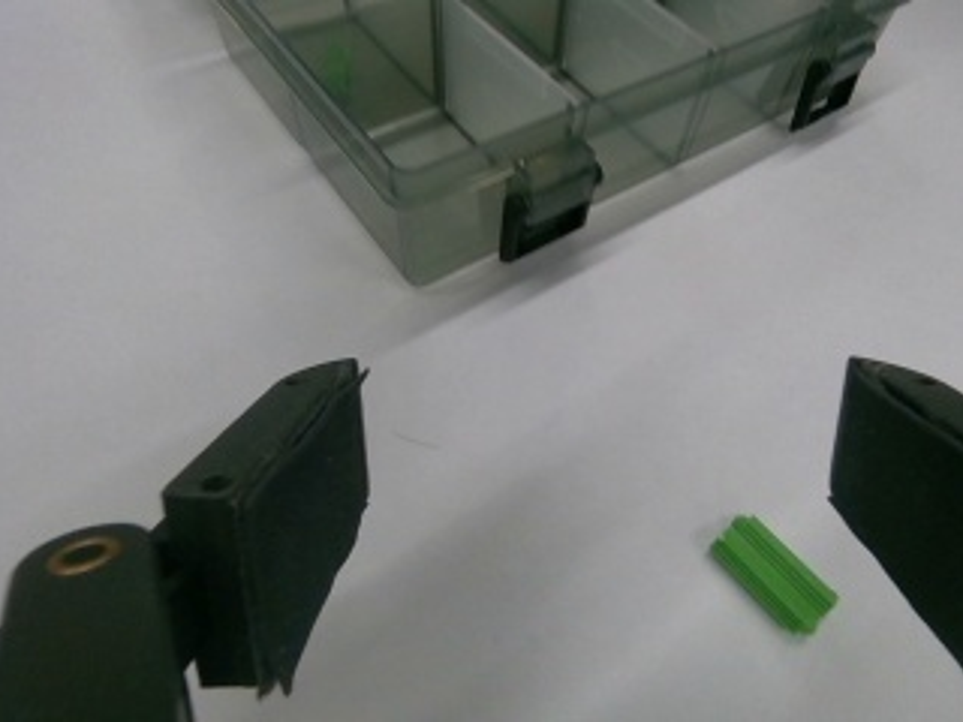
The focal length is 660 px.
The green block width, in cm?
1.2 cm
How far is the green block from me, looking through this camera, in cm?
13.9 cm
